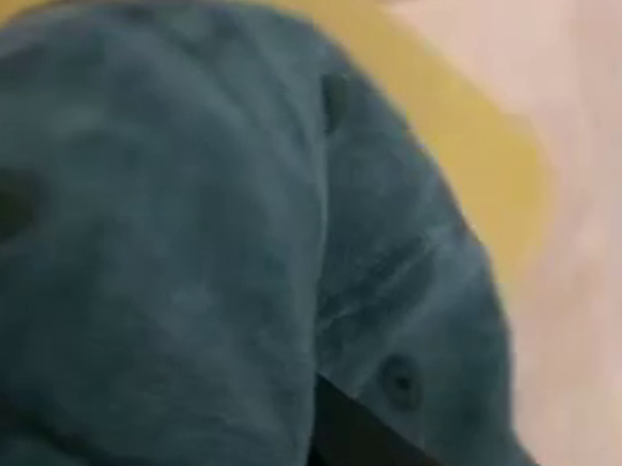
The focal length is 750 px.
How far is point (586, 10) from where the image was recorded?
34.7 centimetres

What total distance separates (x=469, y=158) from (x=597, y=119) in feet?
0.23

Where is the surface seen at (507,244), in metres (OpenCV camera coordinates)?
(0.077, 0.005, 0.326)

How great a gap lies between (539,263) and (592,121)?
0.218 feet

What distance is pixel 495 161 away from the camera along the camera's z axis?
32.4 centimetres

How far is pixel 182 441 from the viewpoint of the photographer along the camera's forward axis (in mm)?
72

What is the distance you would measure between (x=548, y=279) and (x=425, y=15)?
12.2 centimetres

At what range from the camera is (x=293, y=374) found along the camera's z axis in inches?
3.44

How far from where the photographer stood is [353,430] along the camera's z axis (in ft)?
0.26

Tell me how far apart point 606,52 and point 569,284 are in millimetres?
101

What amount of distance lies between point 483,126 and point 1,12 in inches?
7.57

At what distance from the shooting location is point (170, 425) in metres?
0.08

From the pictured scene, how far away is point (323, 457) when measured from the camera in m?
0.07

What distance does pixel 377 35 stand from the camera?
297 millimetres

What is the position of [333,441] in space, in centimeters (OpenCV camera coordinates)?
(0.2, 2.1, 7.7)

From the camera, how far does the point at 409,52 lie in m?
0.30

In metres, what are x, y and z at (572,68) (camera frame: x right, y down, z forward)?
(0.107, -0.069, 0.343)
